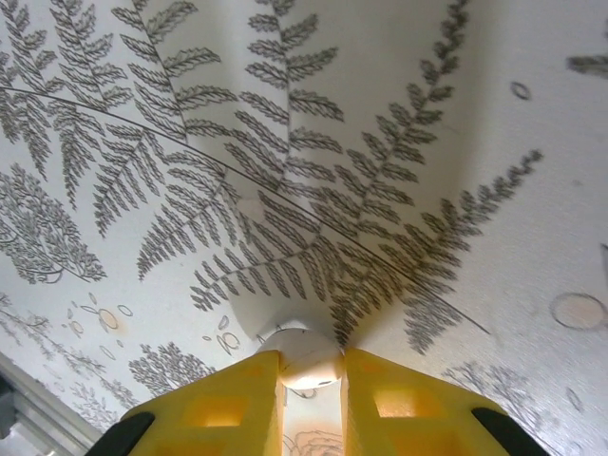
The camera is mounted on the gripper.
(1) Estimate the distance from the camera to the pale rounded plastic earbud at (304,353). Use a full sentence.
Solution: The pale rounded plastic earbud at (304,353) appears at a camera distance of 9.1 cm.
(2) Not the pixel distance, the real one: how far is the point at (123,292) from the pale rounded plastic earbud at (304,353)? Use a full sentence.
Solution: The distance from the point at (123,292) to the pale rounded plastic earbud at (304,353) is 7.2 cm.
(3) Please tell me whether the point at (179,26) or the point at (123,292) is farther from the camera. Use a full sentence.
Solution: Depth comparison of the point at (179,26) and the point at (123,292): the farther is the point at (123,292).
